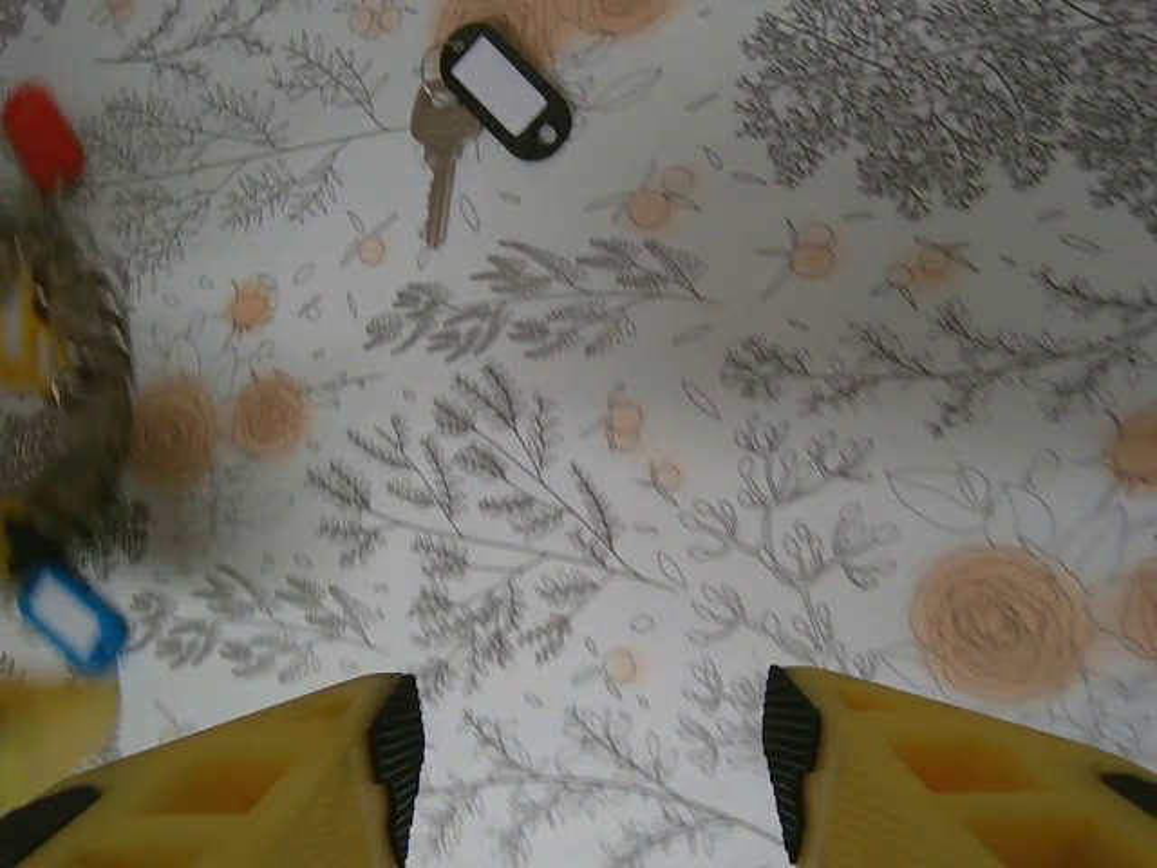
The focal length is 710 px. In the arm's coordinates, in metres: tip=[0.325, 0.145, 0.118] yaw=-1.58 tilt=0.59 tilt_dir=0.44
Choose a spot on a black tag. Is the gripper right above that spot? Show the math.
Black tag: at (489, 76)
Where the gripper would land: (694, 594)
Gap right in the picture ≈ -0.055 m
Gap up in the picture ≈ 0.154 m
Picture right, in the arm's axes = (cos(yaw), sin(yaw)) = (cos(-1.58), sin(-1.58)) = (-0.009, -1.000)
Picture up, in the arm's axes = (-sin(yaw), cos(yaw)) = (1.000, -0.009)
Move = gap right · picture right + gap up · picture up = -0.055 · (-0.009, -1.000) + 0.154 · (1.000, -0.009) = (0.154, 0.054) m
Target = tip + move = (0.325, 0.145) + (0.154, 0.054) = (0.479, 0.199) m
Length of the move = √(0.154² + 0.054²) = 0.163 m
Lined up (within 0.02 m)? 0.163 ≥ 0.02, so no
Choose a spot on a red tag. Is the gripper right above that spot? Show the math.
Red tag: at (46, 145)
Where the gripper would land: (694, 594)
Gap right in the picture ≈ -0.233 m
Gap up in the picture ≈ 0.160 m
Picture right, in the arm's axes = (cos(yaw), sin(yaw)) = (cos(-1.58), sin(-1.58)) = (-0.009, -1.000)
Picture up, in the arm's axes = (-sin(yaw), cos(yaw)) = (1.000, -0.009)
Move = gap right · picture right + gap up · picture up = -0.233 · (-0.009, -1.000) + 0.160 · (1.000, -0.009) = (0.162, 0.232) m
Target = tip + move = (0.325, 0.145) + (0.162, 0.232) = (0.487, 0.377) m
Length of the move = √(0.162² + 0.232²) = 0.283 m
Lined up (within 0.02 m)? 0.283 ≥ 0.02, so no
